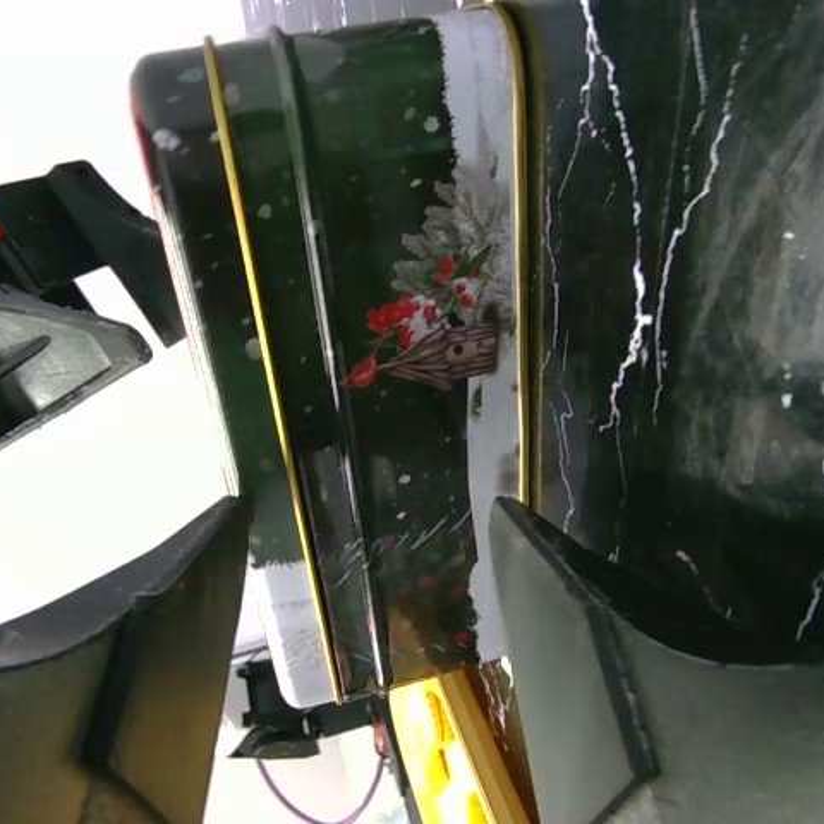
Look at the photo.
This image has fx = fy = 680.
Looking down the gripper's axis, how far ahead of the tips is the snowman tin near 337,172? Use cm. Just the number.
3.1
